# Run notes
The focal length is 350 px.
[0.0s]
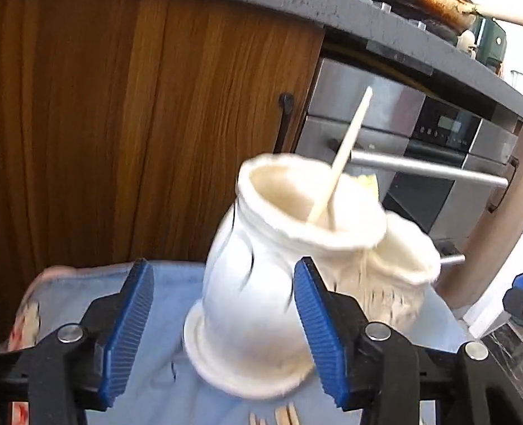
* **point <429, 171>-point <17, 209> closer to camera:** Point <17, 209>.
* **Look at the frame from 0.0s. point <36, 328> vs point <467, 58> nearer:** Point <36, 328>.
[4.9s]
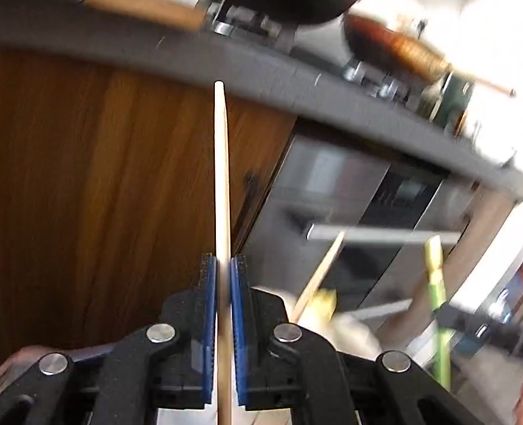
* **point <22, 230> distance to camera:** 32.1 cm.
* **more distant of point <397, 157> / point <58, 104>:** Point <397, 157>.
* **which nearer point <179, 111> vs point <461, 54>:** Point <179, 111>.
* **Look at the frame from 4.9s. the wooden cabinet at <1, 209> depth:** 29.5 cm.
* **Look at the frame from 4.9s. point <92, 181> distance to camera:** 32.8 cm.
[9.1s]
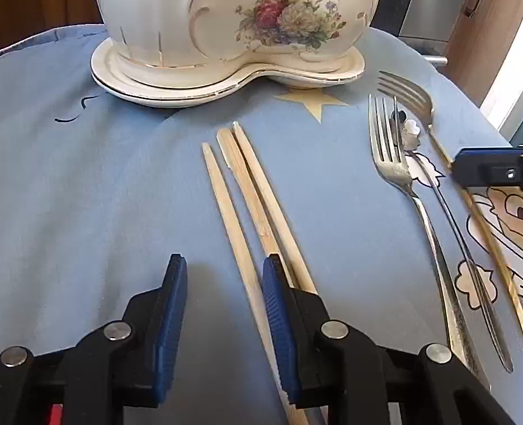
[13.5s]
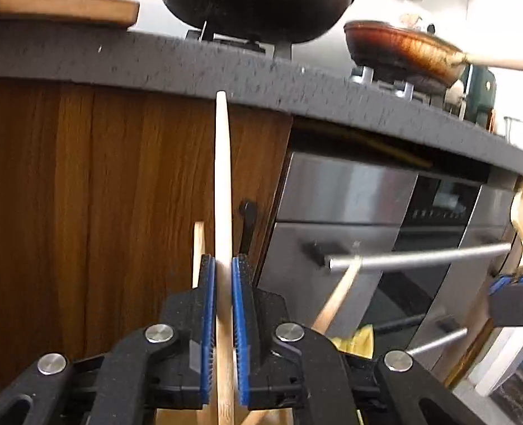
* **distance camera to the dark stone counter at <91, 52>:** 20.7 cm.
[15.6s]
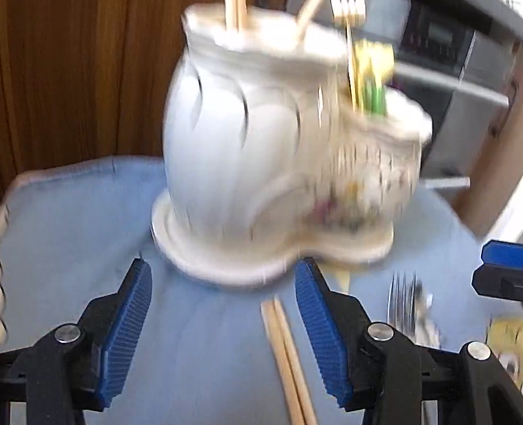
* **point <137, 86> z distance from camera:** 36.5 cm.
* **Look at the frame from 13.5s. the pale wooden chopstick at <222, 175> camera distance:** 14.8 cm.
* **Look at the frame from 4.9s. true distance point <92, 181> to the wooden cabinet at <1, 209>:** 11.2 cm.
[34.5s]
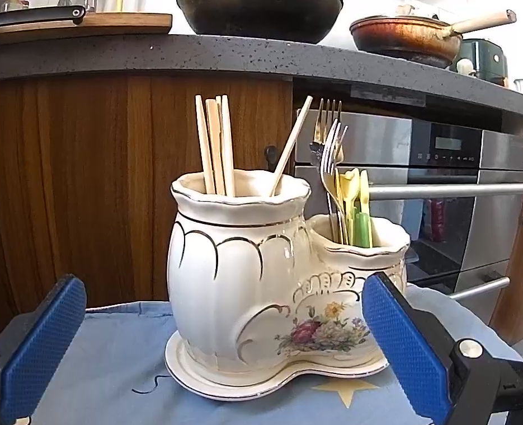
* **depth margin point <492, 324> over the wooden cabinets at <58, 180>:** 33.4 cm.
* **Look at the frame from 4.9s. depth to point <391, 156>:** 52.4 cm.
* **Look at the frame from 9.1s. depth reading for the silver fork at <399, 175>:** 18.8 cm.
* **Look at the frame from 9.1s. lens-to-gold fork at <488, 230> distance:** 17.6 cm.
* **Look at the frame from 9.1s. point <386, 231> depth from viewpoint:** 16.1 cm.
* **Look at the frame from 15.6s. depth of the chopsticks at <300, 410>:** 16.3 cm.
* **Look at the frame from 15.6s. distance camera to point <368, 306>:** 23.2 cm.
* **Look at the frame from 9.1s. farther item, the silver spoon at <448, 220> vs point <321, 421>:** The silver spoon at <448, 220>.
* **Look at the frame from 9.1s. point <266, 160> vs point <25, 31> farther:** Point <25, 31>.
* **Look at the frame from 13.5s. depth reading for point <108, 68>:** 21.7 cm.
